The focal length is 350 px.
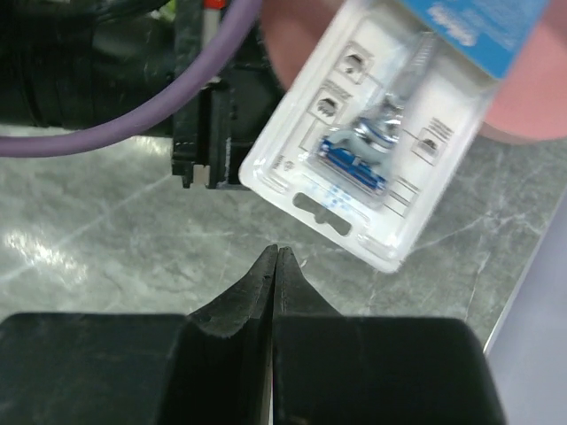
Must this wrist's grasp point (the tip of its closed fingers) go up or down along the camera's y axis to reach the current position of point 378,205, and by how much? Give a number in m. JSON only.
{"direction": "up", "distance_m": 0.021}

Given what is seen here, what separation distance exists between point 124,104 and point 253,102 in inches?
2.46

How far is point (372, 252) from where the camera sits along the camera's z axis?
0.194 meters

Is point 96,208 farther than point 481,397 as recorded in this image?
Yes

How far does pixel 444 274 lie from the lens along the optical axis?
16.64 inches

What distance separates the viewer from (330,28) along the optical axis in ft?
0.610

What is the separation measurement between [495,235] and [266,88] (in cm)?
39.1

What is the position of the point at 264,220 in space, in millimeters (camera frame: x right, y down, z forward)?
(-27, 11, 372)

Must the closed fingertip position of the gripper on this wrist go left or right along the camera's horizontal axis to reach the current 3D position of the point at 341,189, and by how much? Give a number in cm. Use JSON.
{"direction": "right", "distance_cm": 3.3}

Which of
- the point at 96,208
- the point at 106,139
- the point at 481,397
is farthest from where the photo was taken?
the point at 96,208

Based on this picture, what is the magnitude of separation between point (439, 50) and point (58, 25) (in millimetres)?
189

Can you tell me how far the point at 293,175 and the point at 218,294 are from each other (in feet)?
0.716

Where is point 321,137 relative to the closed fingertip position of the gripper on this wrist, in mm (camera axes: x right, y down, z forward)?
(22, -57, 37)

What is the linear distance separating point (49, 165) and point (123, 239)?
0.318 ft

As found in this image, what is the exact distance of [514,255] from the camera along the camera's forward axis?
1.471ft

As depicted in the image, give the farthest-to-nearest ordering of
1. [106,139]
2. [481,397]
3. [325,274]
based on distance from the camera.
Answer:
[325,274] → [106,139] → [481,397]

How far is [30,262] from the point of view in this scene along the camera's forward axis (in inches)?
12.57

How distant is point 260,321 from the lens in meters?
0.070

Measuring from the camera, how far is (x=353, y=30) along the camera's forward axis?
18.8cm

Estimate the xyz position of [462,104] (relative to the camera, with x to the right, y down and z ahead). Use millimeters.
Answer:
(101, -62, 201)

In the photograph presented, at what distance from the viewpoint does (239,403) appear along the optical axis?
0.061 m

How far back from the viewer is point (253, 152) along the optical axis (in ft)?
0.583

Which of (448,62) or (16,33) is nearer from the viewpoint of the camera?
(16,33)

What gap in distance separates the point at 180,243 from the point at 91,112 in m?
0.217

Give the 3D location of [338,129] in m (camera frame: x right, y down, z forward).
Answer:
(0.026, -0.043, 0.185)

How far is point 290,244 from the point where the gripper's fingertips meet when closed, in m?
0.229
